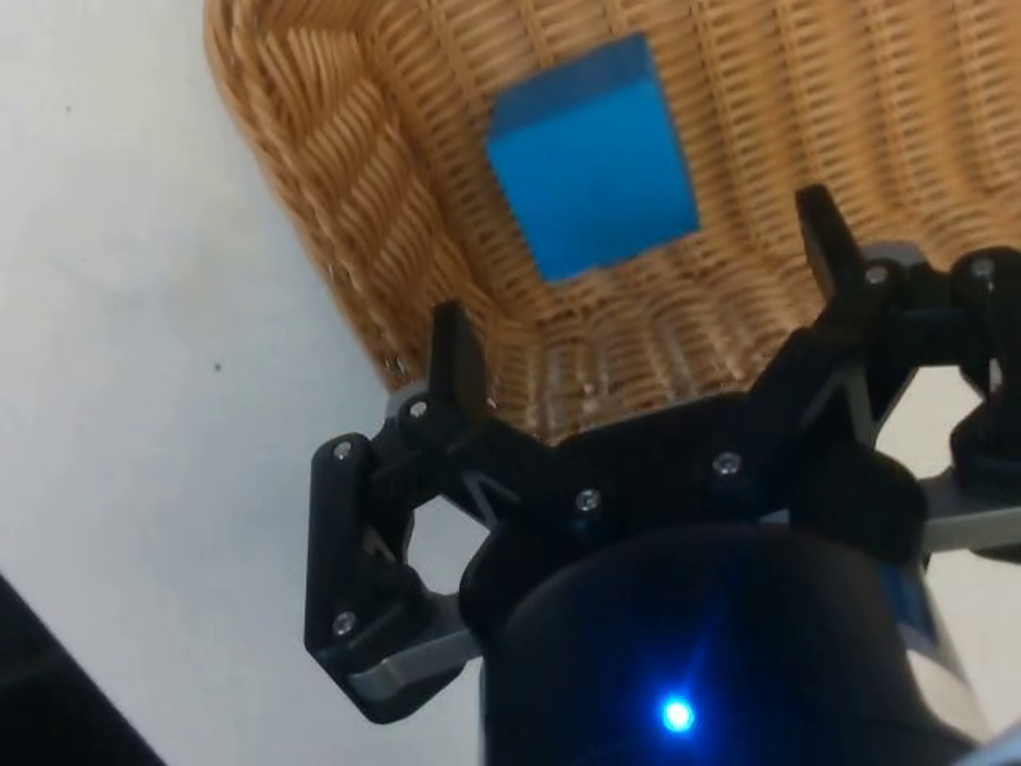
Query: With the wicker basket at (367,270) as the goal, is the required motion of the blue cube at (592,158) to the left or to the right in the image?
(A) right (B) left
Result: (B) left
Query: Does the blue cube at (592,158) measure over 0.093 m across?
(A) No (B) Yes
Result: (A) No
